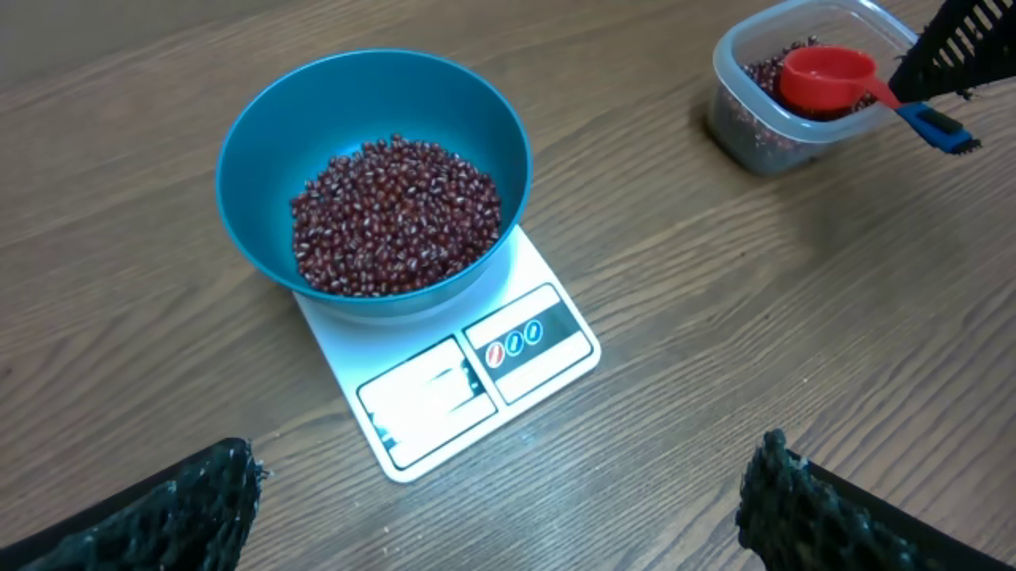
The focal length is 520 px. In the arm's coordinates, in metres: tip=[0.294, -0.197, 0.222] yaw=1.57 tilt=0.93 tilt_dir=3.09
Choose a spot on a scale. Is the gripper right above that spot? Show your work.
Scale: pixel (475, 373)
Going straight down, the gripper lands at: (480, 522)
Error right in the image ~ -0.007 m
Error up in the image ~ 0.083 m
Image right, in the arm's axes = (cos(yaw), sin(yaw)) = (cos(1.57), sin(1.57)) = (0.001, 1.000)
Image up, in the arm's axes = (-sin(yaw), cos(yaw)) = (-1.000, 0.001)
Move = error right * image right + error up * image up = -0.007 * (0.001, 1.000) + 0.083 * (-1.000, 0.001) = (-0.083, -0.007) m
Target = tip + move = (0.294, -0.197) + (-0.083, -0.007) = (0.211, -0.204) m
Distance to move = sqrt((-0.083)**2 + (-0.007)**2) = 0.083 m
Lined up (within 0.02 m)? 0.083 >= 0.02, so no
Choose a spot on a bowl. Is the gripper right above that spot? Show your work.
Bowl: pixel (261, 143)
Going straight down, the gripper lands at: (480, 522)
Error right in the image ~ -0.136 m
Error up in the image ~ 0.194 m
Image right, in the arm's axes = (cos(yaw), sin(yaw)) = (cos(1.57), sin(1.57)) = (0.001, 1.000)
Image up, in the arm's axes = (-sin(yaw), cos(yaw)) = (-1.000, 0.001)
Move = error right * image right + error up * image up = -0.136 * (0.001, 1.000) + 0.194 * (-1.000, 0.001) = (-0.194, -0.136) m
Target = tip + move = (0.294, -0.197) + (-0.194, -0.136) = (0.100, -0.333) m
Distance to move = sqrt((-0.194)**2 + (-0.136)**2) = 0.237 m
Lined up (within 0.02 m)? 0.237 >= 0.02, so no
